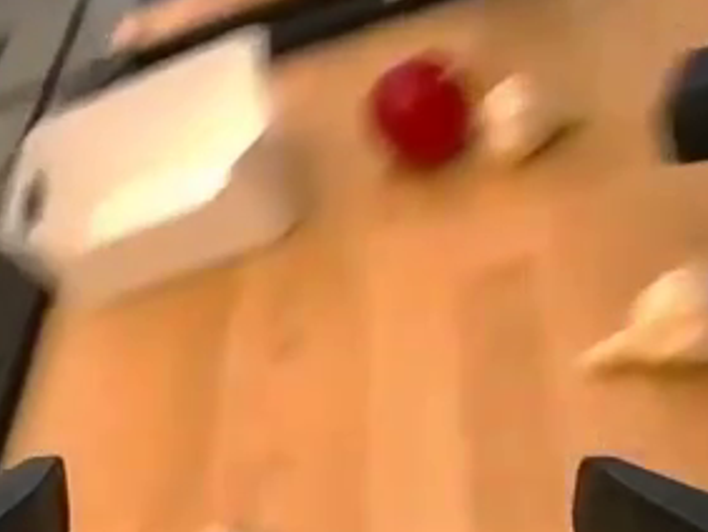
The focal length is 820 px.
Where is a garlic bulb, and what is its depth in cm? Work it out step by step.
Location: (676, 332)
Opposite edges: (653, 282), (659, 367)
Size in pixels = √((659 − 653)² + (367 − 282)²) = 85 px
Actual size ≈ 3.9 cm
Distance = focal length × actual size ÷ size in pixels = 820 × 3.9 ÷ 85 = 37.6 cm
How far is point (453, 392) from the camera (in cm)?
43.0
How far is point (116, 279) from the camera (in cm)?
57.5
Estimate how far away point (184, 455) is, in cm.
48.1
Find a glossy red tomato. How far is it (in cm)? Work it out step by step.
Location: (420, 106)
Opposite edges: (394, 66), (454, 156)
Size in pixels = √((454 − 394)² + (156 − 66)²) = 108 px
Actual size ≈ 6.8 cm
Distance = focal length × actual size ÷ size in pixels = 820 × 6.8 ÷ 108 = 51.6 cm
